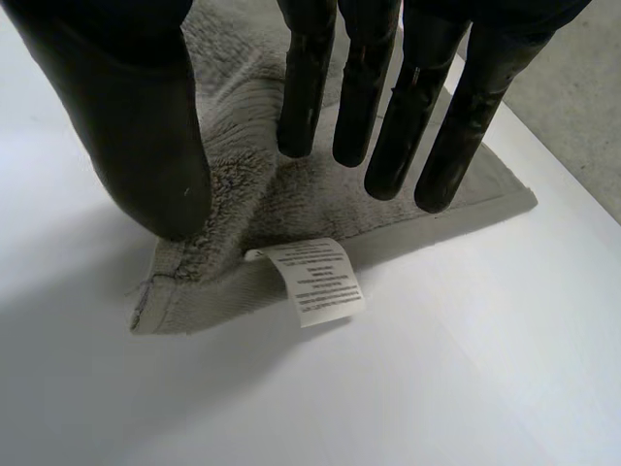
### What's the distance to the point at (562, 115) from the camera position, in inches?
about 23.3 inches

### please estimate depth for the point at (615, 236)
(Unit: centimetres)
about 51.8 centimetres

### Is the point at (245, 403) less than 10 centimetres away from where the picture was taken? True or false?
false

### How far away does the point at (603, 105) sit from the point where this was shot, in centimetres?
about 55.7 centimetres

